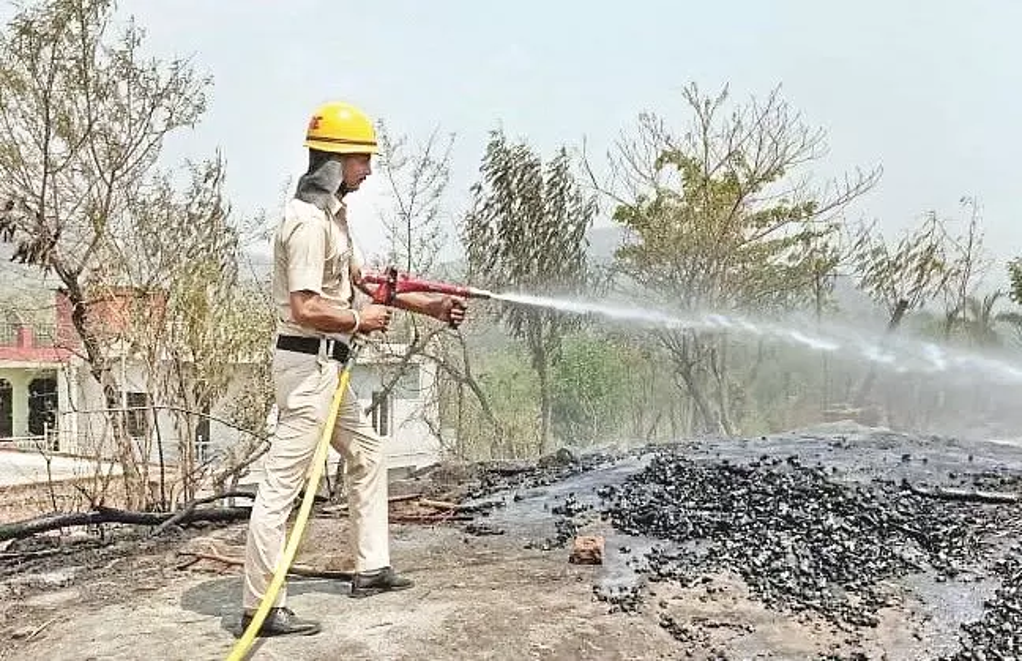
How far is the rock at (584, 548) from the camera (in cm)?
556.2
